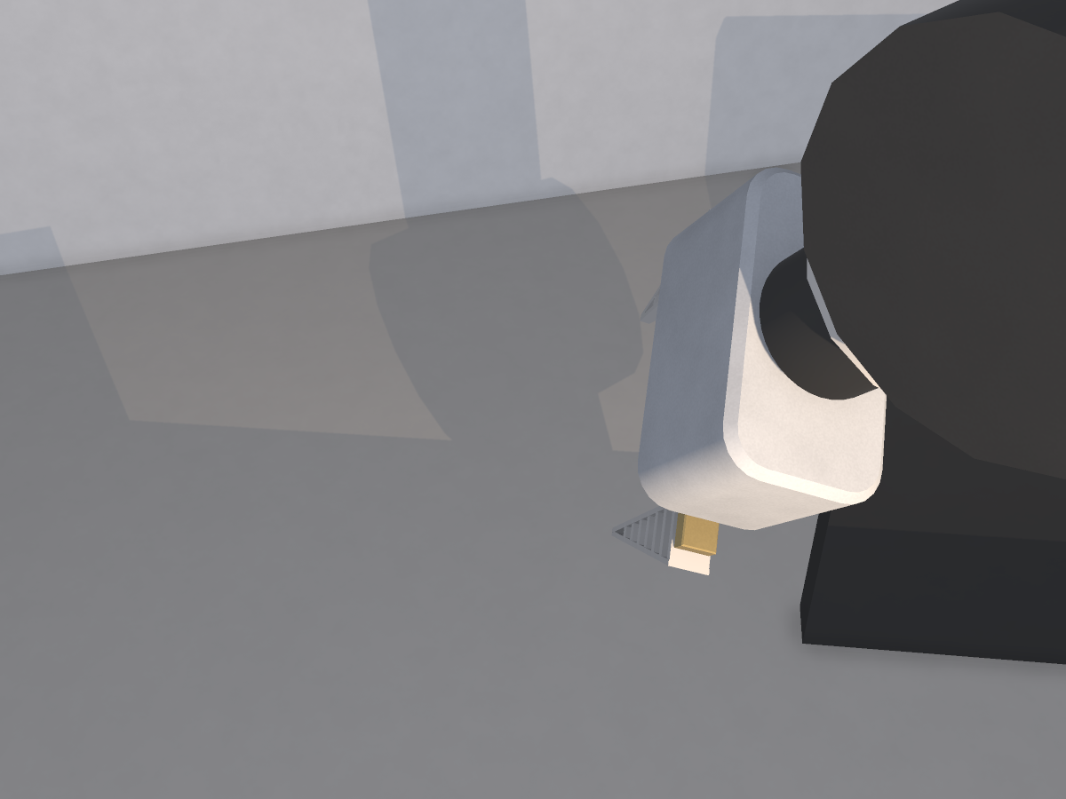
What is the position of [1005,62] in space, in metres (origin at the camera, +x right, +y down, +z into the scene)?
(0.086, -0.061, 0.208)

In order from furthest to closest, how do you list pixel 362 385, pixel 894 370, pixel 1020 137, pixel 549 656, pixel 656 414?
1. pixel 362 385
2. pixel 549 656
3. pixel 656 414
4. pixel 894 370
5. pixel 1020 137

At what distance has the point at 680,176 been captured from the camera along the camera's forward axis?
9.810 feet

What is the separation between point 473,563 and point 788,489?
5.709 feet

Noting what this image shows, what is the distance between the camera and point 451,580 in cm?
202.5

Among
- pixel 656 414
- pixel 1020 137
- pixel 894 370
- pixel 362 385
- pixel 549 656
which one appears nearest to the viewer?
pixel 1020 137

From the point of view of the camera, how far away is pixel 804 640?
74.48 inches

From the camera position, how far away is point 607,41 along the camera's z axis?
269.5 centimetres

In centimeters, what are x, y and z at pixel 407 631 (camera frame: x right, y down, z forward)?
(-21.5, 39.7, 194.5)

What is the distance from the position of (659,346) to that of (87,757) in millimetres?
1678

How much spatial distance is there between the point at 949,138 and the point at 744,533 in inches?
75.13

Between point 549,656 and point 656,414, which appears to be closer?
point 656,414

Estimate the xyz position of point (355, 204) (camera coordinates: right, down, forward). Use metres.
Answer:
(-0.443, -0.487, 2.842)

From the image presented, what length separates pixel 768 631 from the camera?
6.308 feet

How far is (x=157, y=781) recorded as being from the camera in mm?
1750

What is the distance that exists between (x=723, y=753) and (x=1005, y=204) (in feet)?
5.434

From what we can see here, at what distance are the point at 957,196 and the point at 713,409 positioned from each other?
129 mm

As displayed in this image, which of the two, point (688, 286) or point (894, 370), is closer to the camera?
point (894, 370)

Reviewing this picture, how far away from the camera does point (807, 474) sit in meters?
0.342

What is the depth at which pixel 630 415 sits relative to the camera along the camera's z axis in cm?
232.7

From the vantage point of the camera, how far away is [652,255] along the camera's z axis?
108.05 inches

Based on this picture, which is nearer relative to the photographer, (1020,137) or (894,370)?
(1020,137)

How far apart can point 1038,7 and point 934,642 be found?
180.4 centimetres
